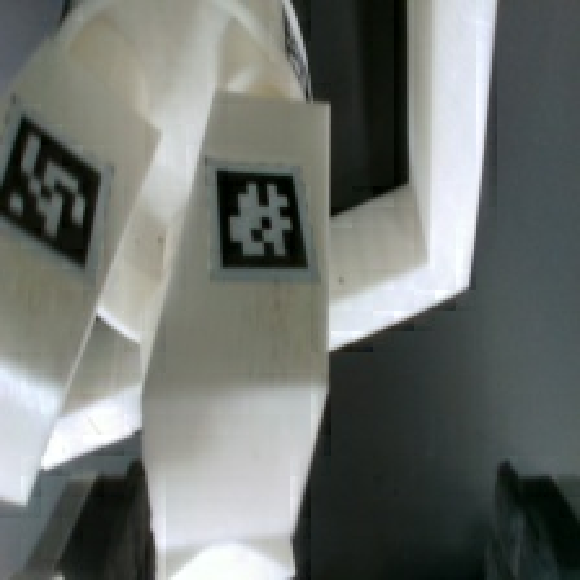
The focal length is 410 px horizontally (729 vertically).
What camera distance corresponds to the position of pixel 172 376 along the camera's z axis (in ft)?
0.259

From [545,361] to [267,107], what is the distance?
0.857ft

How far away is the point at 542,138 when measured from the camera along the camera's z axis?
20.1 centimetres

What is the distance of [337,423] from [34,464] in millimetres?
219

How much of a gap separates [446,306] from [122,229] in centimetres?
19.6

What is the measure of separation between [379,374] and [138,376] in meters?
0.153

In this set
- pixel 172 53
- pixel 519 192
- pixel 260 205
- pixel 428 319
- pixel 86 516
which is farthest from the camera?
pixel 428 319

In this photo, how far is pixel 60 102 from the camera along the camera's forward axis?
0.116m

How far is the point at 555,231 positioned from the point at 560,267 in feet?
0.074

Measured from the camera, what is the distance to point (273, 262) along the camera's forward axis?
9.4cm

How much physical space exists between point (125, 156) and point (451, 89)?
0.110 meters

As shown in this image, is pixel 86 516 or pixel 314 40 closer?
pixel 86 516

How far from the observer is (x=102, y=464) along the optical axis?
284 mm

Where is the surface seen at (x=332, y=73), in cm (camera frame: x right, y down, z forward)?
(1.6, -5.1, 17.4)

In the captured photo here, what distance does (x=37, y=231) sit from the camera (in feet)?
0.324

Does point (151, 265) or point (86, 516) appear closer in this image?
point (86, 516)

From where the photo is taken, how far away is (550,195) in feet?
0.718

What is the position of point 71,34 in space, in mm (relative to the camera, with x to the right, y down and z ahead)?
(-67, -42, 123)

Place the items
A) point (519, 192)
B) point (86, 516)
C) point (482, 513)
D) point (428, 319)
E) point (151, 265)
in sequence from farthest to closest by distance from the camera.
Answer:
point (482, 513), point (428, 319), point (519, 192), point (151, 265), point (86, 516)

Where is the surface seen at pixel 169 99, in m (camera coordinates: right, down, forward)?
(-0.048, -0.040, 0.157)

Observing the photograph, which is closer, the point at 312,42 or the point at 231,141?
the point at 231,141

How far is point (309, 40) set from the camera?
16.7 cm

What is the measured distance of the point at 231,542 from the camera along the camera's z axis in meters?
0.100
